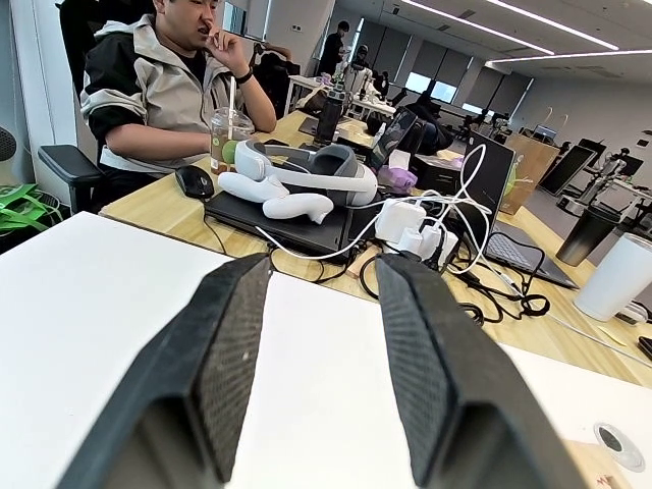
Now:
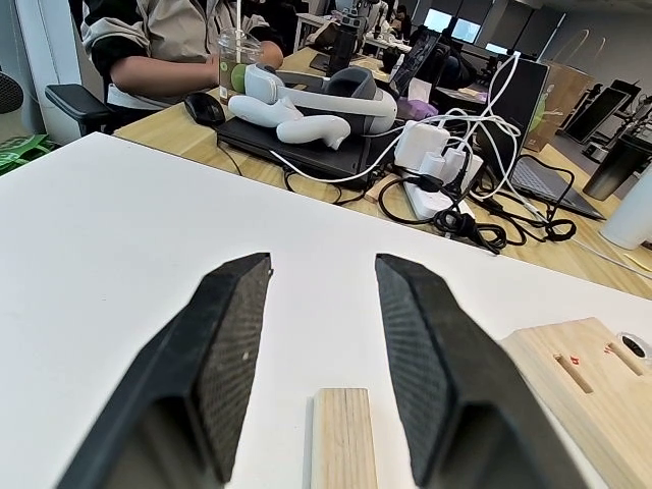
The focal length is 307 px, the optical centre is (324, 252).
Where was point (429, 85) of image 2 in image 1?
[408, 154]
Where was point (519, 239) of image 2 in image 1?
[496, 316]
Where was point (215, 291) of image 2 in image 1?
on the gripper
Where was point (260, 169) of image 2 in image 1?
[245, 244]
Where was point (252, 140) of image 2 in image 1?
[238, 216]
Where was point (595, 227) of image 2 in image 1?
[569, 297]
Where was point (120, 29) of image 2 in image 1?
[119, 99]
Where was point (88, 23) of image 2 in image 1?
[87, 92]
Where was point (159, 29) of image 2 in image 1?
[157, 99]
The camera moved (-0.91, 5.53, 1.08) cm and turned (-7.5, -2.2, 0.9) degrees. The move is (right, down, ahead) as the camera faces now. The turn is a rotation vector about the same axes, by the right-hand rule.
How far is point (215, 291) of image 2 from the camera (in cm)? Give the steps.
In image 1: it moves with the camera, so can't triangulate
Depth by eye: about 7.2 cm
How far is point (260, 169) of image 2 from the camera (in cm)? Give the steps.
In image 1: (245, 244)
Lens distortion: small
Without the rotation = (245, 244) rotated by (7.5, 2.2, -0.9) degrees = (256, 205)
Parallax in y = 205 - 169 = 36 px
Pixels from centre = 205 - 252 = -47 px
Depth = (focal length * move down - pixels from centre * move ahead) / parallax = (307 * 5.53 - (-47) * 1.08) / 36 = (1697.71 - (-50.76)) / 36 = 1748.47 / 36 = 48.6 cm
